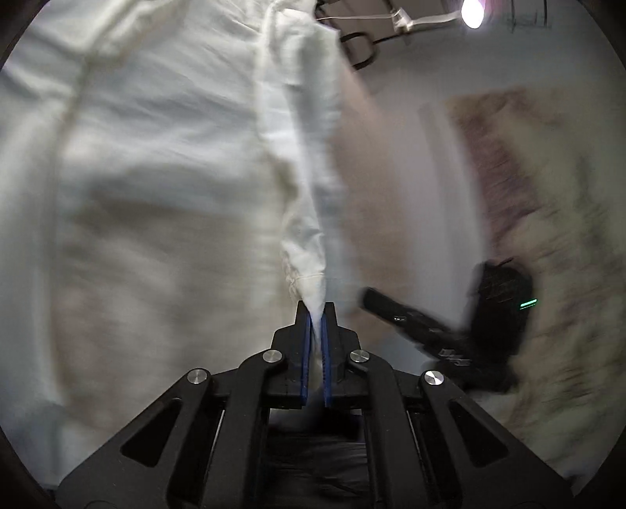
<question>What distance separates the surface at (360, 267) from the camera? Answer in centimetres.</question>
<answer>32.2</answer>
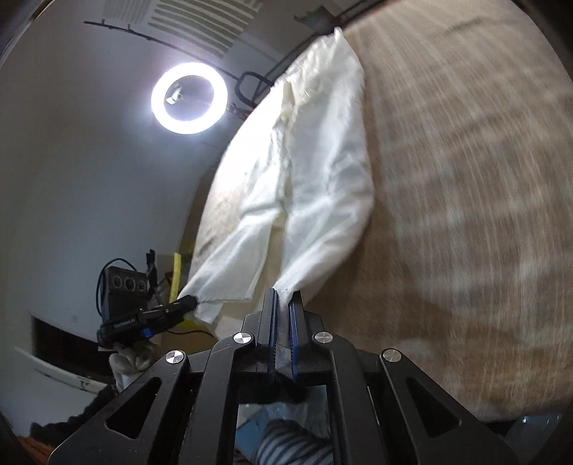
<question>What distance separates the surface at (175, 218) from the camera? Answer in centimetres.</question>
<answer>254.1</answer>
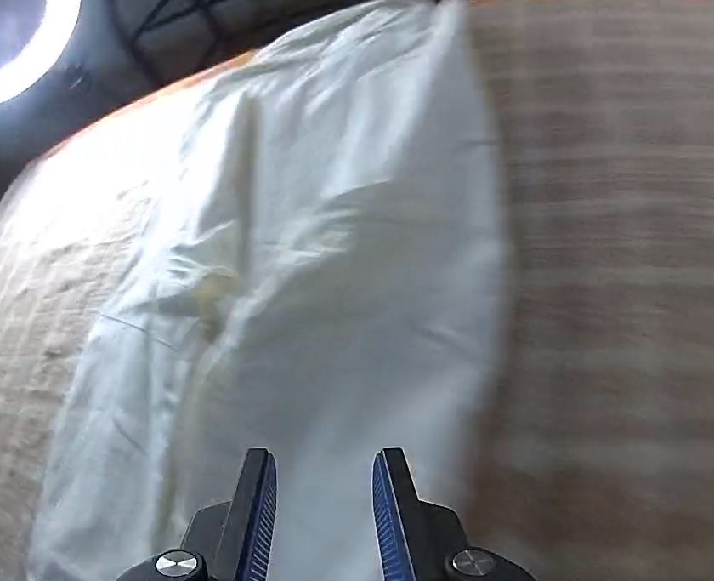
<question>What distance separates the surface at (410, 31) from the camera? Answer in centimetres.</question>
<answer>34.1</answer>
